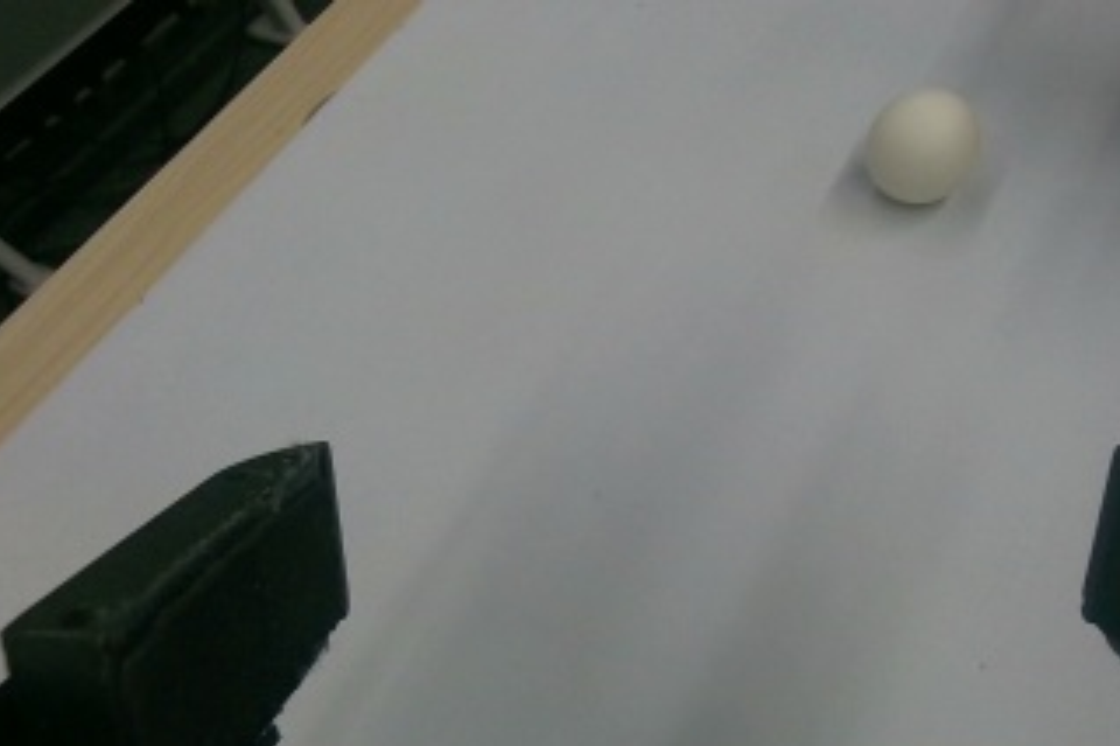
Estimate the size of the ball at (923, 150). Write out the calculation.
Physical size ≈ 4.0 cm
Opposite edges: (897, 98), (947, 198)
Size in the image = sqrt((947 - 897)^2 + (198 - 98)^2) = 112 px
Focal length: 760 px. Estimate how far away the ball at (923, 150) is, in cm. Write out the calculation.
Distance from the camera = focal length * physical size / size in the image = 760 * 4.0 / 112 = 27.1 cm
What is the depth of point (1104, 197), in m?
0.28
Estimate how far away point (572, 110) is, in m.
0.37
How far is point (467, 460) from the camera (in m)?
0.28
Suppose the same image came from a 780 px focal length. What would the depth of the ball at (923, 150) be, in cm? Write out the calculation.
Distance from the camera = focal length * physical size / size in the image = 780 * 4.0 / 112 = 27.9 cm
